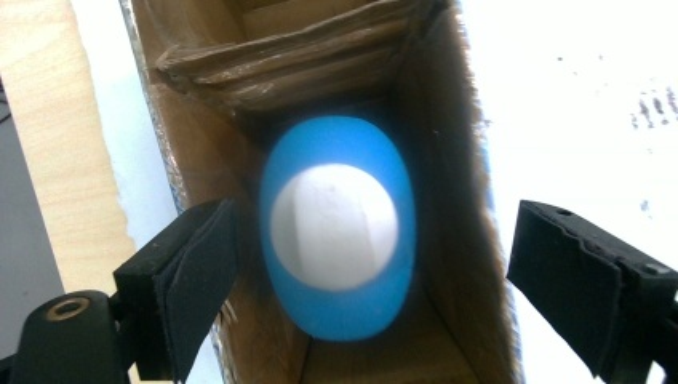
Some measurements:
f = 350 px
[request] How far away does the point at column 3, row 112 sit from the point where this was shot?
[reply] 38.9 inches
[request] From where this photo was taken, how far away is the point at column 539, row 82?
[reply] 10.8 inches
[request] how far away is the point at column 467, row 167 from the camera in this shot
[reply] 4.7 inches
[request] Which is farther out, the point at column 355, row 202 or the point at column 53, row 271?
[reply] the point at column 53, row 271
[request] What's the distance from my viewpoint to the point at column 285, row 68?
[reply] 6.1 inches
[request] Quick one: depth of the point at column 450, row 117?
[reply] 5.0 inches
